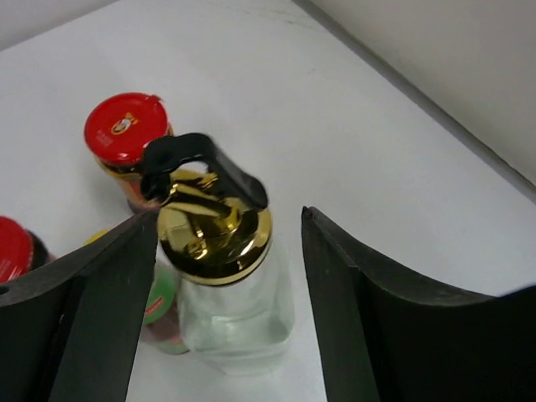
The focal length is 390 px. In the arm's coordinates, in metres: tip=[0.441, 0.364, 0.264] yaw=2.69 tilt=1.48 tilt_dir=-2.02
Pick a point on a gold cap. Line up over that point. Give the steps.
Gold cap: at (213, 226)
Where the gripper would land: (244, 341)
Error right in the image: about -0.001 m
Error up in the image: about -0.023 m (as if seen from straight overhead; perspective puts the point's pixel above the landing spot)
Image right, in the arm's axes = (cos(yaw), sin(yaw)) = (cos(2.69), sin(2.69)) = (-0.900, 0.436)
Image up, in the arm's axes = (-sin(yaw), cos(yaw)) = (-0.436, -0.900)
Move = error right * image right + error up * image up = -0.001 * (-0.900, 0.436) + (-0.023) * (-0.436, -0.900) = (0.011, 0.020) m
Target = tip + move = (0.441, 0.364) + (0.011, 0.020) = (0.452, 0.384) m
Length of the move = sqrt(0.011^2 + 0.020^2) = 0.023 m
Already lined up (within 0.02 m)? 0.023 >= 0.02, so no
